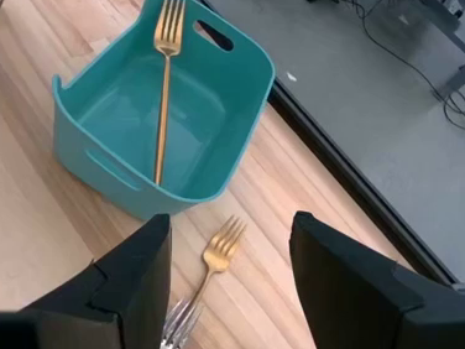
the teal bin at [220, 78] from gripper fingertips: 34.1 cm
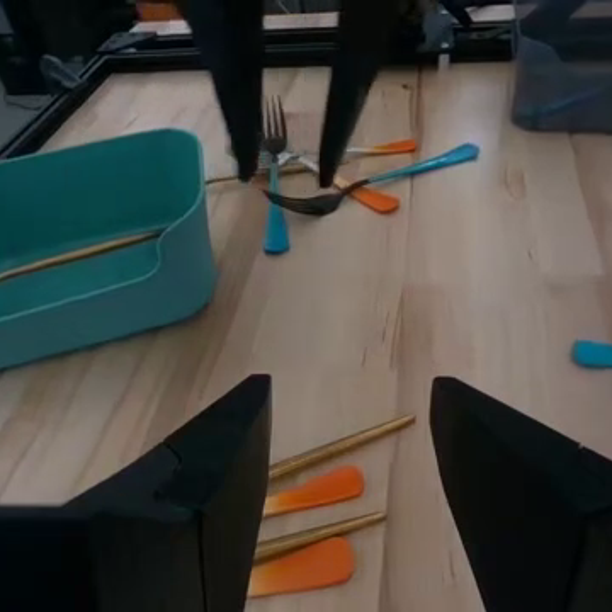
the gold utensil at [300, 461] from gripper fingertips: 19.0 cm
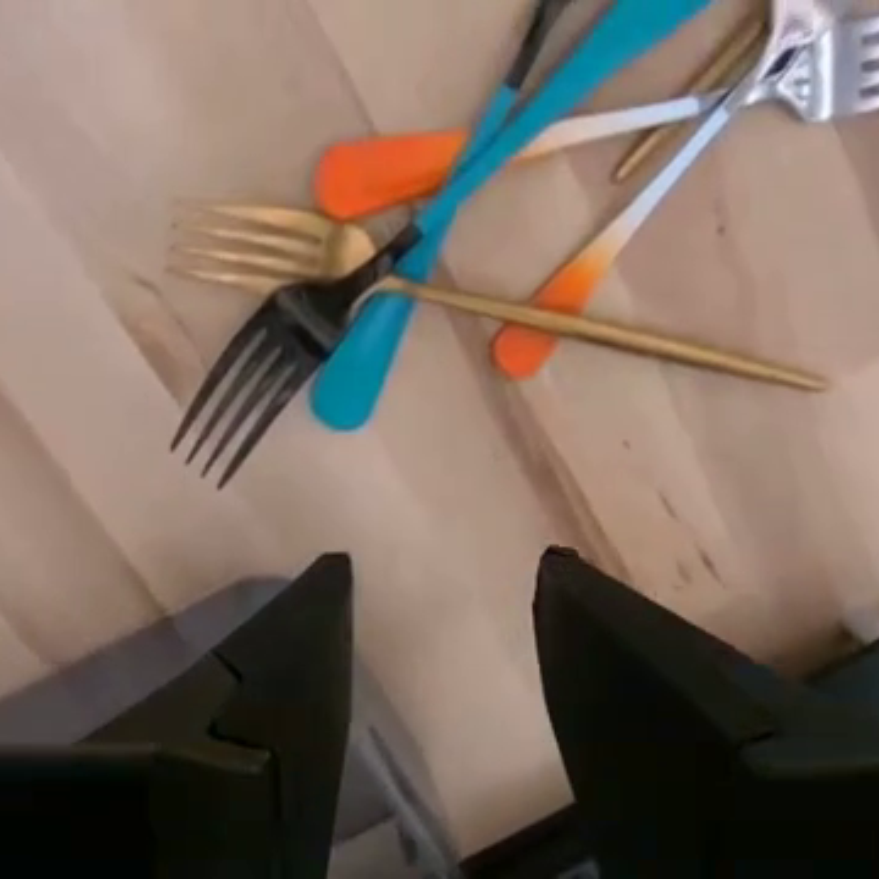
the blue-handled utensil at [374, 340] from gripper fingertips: 14.3 cm
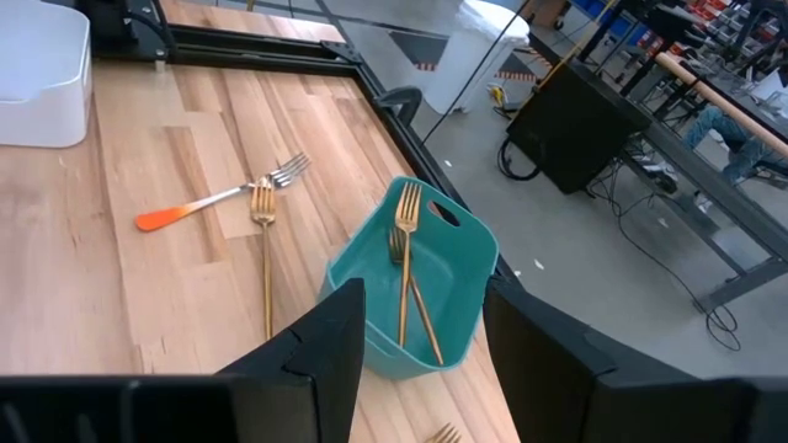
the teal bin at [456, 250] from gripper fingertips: 38.8 cm
